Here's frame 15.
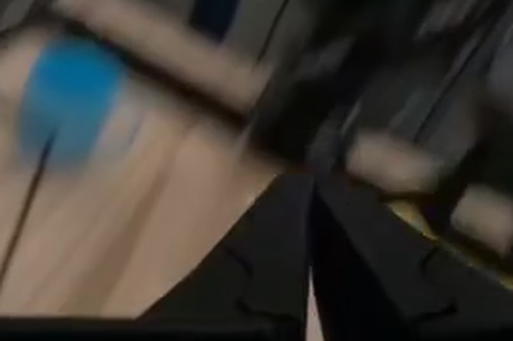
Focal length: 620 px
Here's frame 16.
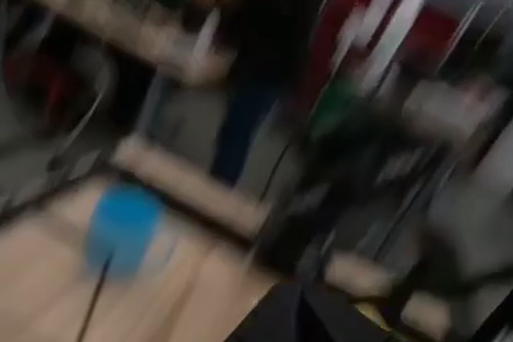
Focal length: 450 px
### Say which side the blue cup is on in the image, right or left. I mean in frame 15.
left

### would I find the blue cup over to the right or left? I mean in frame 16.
left

